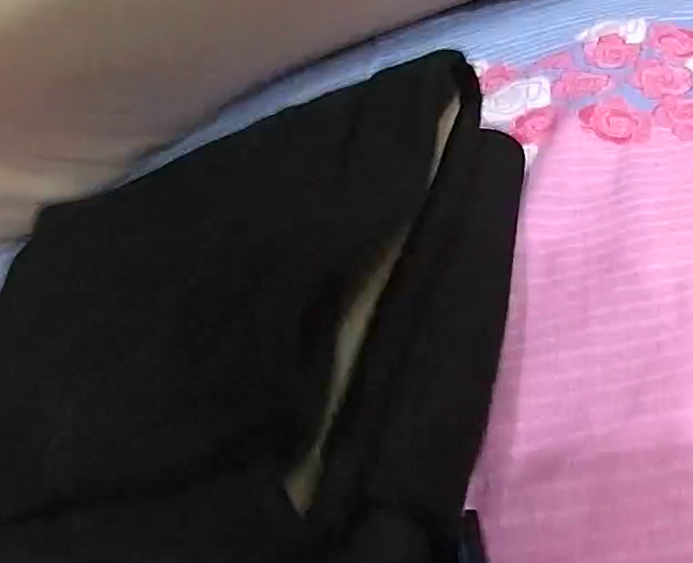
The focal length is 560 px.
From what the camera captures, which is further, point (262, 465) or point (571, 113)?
point (571, 113)

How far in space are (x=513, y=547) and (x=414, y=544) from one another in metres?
0.023

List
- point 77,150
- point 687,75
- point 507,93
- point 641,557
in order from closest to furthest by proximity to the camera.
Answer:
point 641,557 → point 687,75 → point 507,93 → point 77,150

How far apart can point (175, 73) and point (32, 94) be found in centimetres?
12.0

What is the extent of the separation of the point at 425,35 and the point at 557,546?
1.129 feet

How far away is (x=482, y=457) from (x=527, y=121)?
16.4 cm

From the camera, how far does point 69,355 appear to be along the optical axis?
0.207 metres

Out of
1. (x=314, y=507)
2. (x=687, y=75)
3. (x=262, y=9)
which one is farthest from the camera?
(x=262, y=9)

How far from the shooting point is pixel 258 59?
1.270 feet

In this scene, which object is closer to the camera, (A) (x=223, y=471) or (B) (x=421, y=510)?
(B) (x=421, y=510)

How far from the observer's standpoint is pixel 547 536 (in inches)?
4.16

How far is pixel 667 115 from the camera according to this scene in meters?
0.201

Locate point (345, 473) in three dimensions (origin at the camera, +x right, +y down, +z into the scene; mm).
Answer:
(-1, 41, 116)

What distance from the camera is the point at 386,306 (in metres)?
0.142

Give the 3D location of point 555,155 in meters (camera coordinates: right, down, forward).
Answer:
(0.080, -0.053, 0.208)

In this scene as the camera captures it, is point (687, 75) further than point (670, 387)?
Yes

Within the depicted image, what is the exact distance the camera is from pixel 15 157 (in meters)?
0.433

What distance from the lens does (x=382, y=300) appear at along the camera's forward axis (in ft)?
0.474

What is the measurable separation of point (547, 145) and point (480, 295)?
0.331 ft

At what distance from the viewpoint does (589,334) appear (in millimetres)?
141

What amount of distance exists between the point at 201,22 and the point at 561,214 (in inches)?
11.35

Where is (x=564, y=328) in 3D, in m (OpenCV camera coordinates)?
(0.060, 0.012, 0.146)

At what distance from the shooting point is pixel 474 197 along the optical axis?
0.172m
